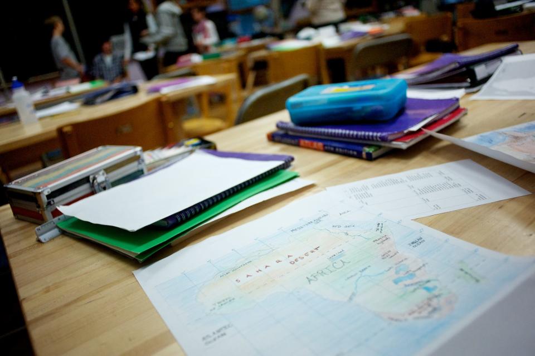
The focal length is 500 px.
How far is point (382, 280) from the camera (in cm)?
50.4
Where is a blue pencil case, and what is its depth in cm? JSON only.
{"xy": [348, 102], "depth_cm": 85.0}
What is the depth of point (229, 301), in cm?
52.1
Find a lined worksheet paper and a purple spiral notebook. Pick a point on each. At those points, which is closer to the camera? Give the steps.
Lined worksheet paper: at (431, 189), depth ≈ 65.8 cm
Purple spiral notebook: at (380, 128), depth ≈ 80.3 cm
Compare the depths: 65.8 < 80.3
Answer: lined worksheet paper
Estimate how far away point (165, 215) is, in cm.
64.6
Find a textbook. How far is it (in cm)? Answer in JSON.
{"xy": [409, 135], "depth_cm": 77.5}
